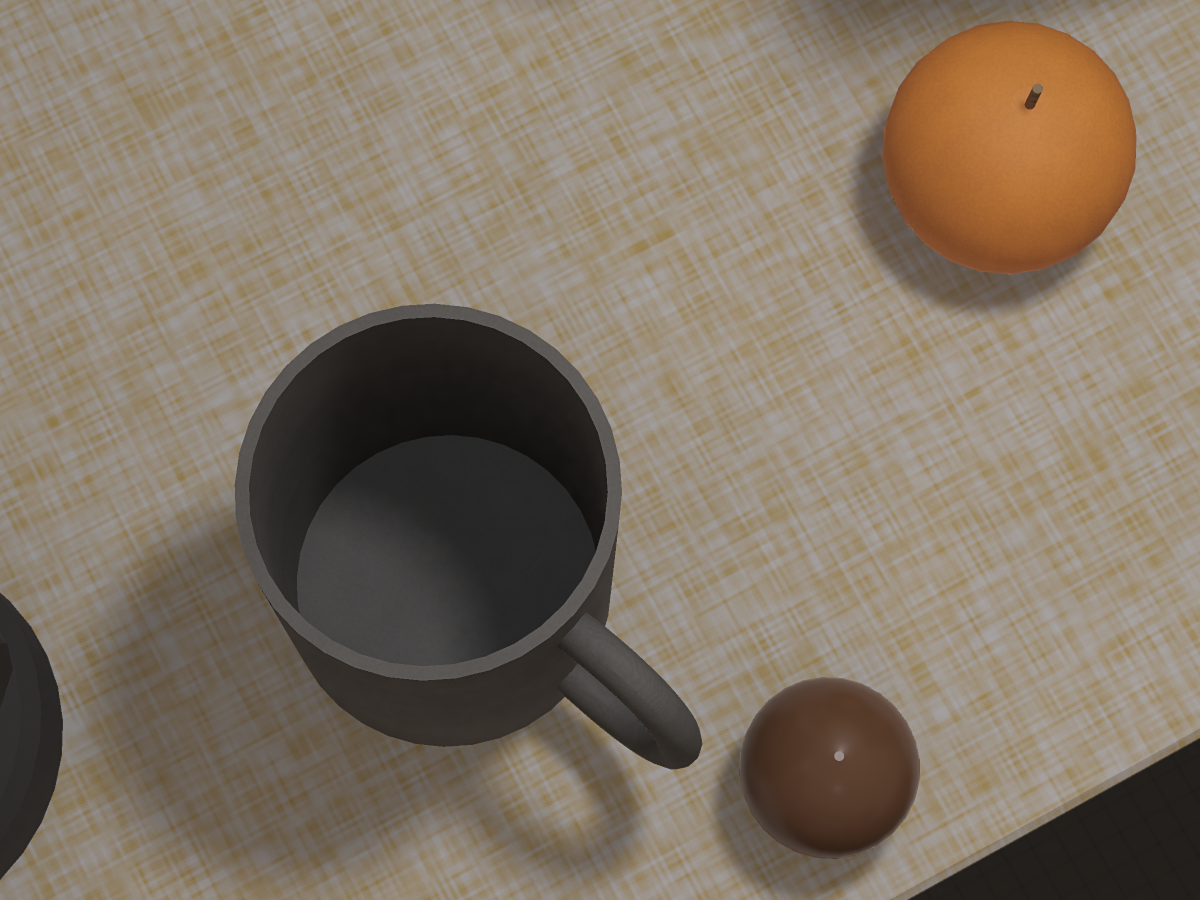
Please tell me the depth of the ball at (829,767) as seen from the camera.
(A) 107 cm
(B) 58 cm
B

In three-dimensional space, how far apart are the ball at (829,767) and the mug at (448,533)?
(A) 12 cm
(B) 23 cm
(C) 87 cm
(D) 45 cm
A

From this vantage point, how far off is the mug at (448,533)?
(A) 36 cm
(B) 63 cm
B

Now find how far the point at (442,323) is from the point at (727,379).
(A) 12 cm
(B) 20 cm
A

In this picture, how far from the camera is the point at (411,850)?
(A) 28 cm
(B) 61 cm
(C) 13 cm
B

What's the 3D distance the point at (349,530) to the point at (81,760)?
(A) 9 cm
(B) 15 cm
A

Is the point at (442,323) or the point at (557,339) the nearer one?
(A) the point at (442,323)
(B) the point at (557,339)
A

